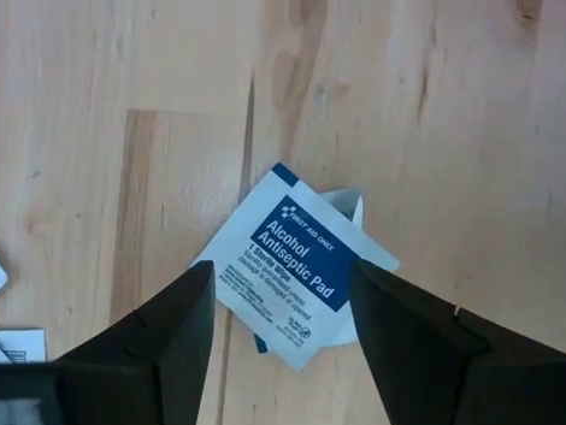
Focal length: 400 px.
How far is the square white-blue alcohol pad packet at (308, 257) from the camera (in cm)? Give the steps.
Physical span ≈ 5.0 cm
Endpoints: (250, 330), (344, 214)
Apparent span = √((344 − 250)² + (330 − 214)²) = 149 px
Distance from the camera = focal length × physical span ÷ apparent span = 400 × 5.0 ÷ 149 = 13.4 cm
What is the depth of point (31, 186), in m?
0.15
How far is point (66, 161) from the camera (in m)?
0.14
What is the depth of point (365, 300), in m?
0.10
